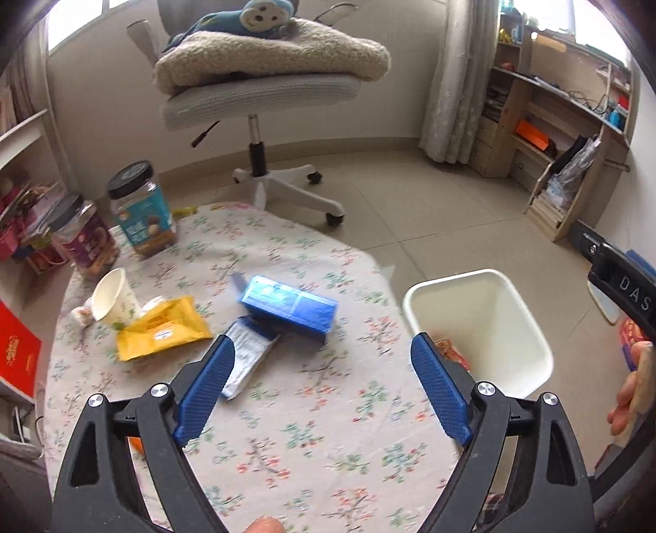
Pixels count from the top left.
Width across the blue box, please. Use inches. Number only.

1.6

